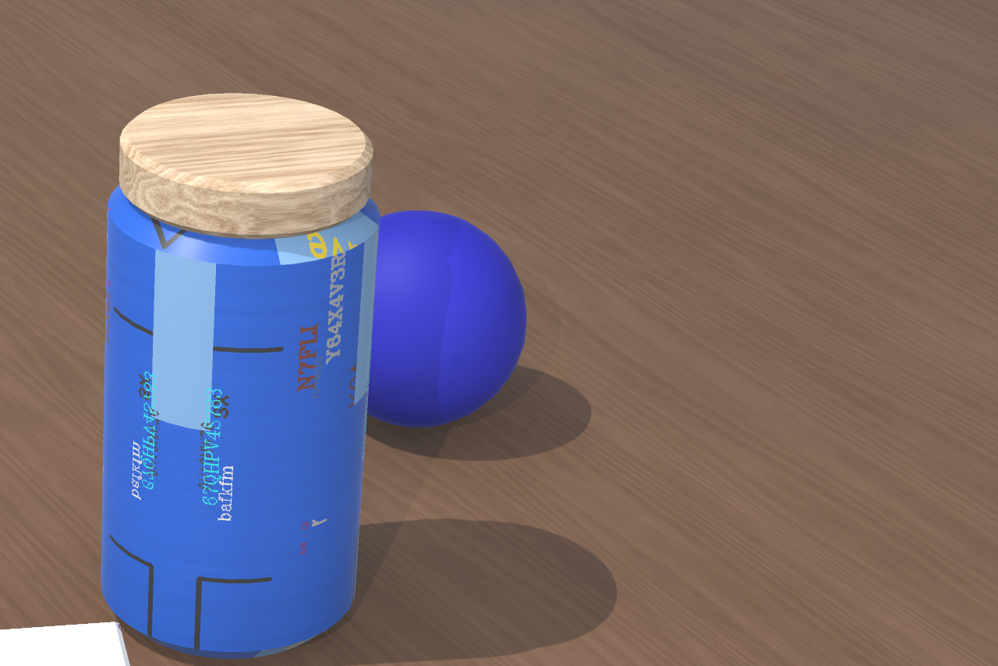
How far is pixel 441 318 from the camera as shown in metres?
0.79

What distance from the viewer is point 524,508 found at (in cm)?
78.9

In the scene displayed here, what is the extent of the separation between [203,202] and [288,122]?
0.149ft

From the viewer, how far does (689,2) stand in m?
1.22

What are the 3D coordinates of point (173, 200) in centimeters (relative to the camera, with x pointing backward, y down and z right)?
(-64.7, -3.2, -7.9)

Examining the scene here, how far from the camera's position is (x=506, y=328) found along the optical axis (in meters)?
0.80

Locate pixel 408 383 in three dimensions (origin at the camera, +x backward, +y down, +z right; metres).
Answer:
(-0.795, 0.015, -0.027)

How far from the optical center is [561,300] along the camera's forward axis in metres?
0.92

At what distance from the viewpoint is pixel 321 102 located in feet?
3.52

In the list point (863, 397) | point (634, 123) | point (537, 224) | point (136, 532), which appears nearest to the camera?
point (136, 532)

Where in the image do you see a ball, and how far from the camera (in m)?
(440, 320), 0.790 m

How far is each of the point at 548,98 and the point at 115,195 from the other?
44.3 cm

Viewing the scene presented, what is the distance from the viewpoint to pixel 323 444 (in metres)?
0.68

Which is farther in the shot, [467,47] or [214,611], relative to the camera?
[467,47]

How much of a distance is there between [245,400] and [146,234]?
48 millimetres

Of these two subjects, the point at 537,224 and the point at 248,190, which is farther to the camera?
the point at 537,224

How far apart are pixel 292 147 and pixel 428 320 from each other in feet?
0.44

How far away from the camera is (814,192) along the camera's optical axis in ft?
3.38
